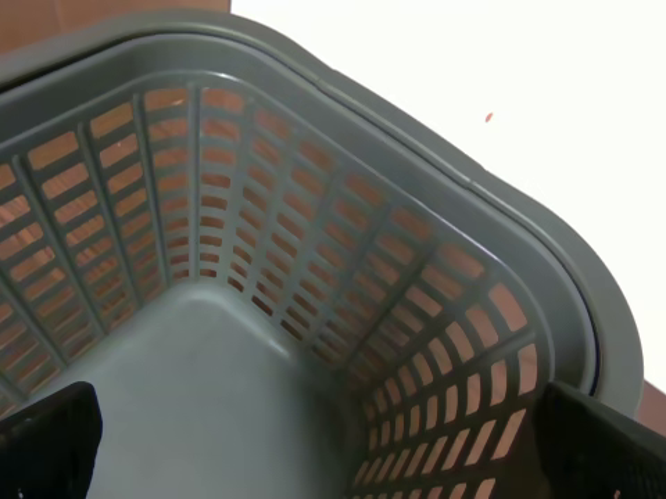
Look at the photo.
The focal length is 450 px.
* **depth reading for the point at <500, 426>:** 9 in
* **the point at <491, 435> observed depth:** 9 in
* **farther object (the point at <335, 276> | the point at <192, 376>):** the point at <192, 376>
* **distance between the point at <335, 276> and the point at <181, 164>:** 5 in
* **the point at <453, 39> vs the point at <168, 201> nearer:** the point at <168, 201>
* **distance from camera to the point at <181, 164>:** 12 in
* **3D distance between the point at <168, 201> and the point at <491, 435>:** 10 in
